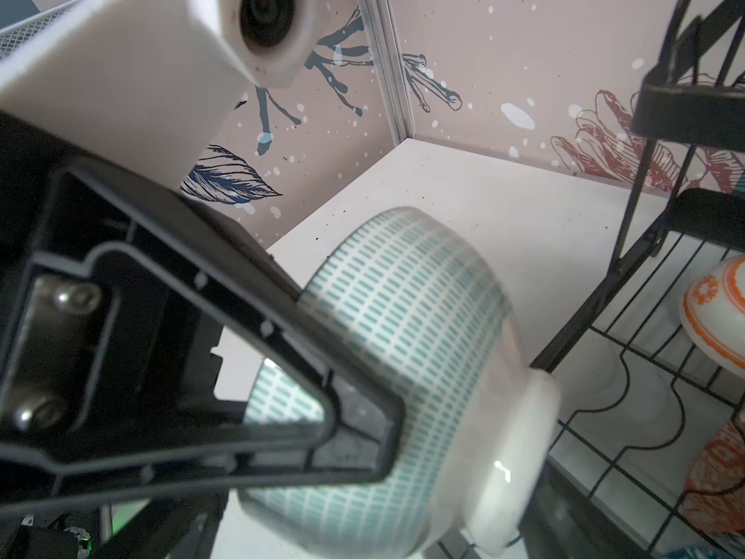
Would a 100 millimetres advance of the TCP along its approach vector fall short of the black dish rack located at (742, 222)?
Yes.
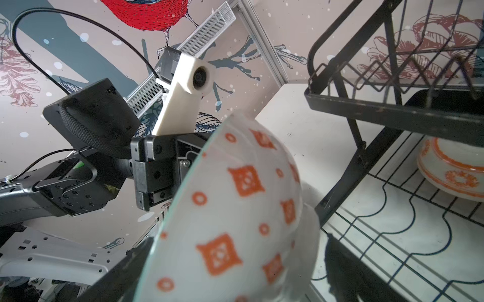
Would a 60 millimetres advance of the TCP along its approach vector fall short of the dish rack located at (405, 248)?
Yes.
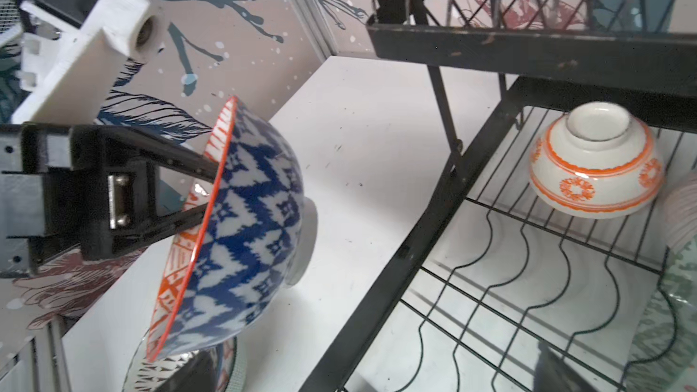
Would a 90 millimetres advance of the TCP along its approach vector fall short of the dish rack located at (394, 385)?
Yes.
